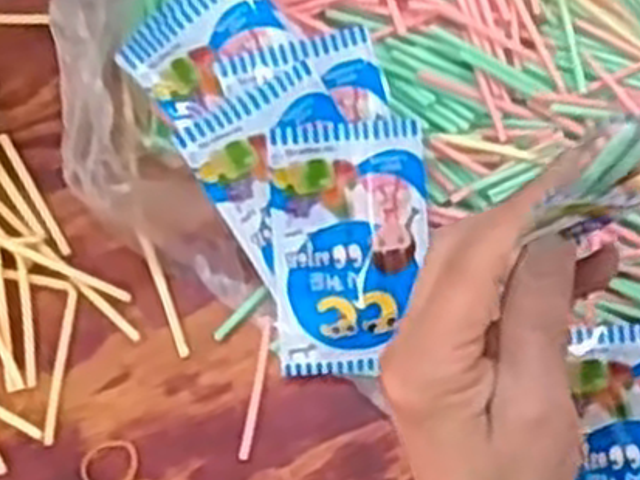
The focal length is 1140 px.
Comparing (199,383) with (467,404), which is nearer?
(467,404)

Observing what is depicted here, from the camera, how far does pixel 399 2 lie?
1.643 feet

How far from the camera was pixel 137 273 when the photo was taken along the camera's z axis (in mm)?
518

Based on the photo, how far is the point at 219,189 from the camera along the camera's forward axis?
0.478 m

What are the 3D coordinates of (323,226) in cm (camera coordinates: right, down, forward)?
(0.2, -0.5, 47.7)

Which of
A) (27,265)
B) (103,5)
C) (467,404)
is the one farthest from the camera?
(27,265)

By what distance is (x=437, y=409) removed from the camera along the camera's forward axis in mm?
342

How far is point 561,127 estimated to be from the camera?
0.490 m

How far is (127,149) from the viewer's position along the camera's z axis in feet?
1.717

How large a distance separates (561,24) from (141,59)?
0.181 meters

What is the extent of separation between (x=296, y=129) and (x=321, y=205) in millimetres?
33

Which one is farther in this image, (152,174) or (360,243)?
(152,174)

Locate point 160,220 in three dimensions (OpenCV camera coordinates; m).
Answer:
(-0.069, -0.008, 0.520)

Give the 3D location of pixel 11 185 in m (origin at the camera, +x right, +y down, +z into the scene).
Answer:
(-0.135, -0.024, 0.533)

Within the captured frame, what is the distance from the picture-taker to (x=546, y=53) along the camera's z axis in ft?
1.636

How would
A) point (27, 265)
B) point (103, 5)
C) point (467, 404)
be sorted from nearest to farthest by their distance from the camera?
point (467, 404), point (103, 5), point (27, 265)

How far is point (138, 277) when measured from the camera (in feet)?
1.696

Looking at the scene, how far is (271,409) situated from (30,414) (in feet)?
0.332

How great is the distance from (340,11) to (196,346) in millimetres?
159

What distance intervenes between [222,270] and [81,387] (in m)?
0.077

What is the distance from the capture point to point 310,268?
478mm

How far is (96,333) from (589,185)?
26.6 centimetres

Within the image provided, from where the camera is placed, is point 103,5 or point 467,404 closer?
point 467,404
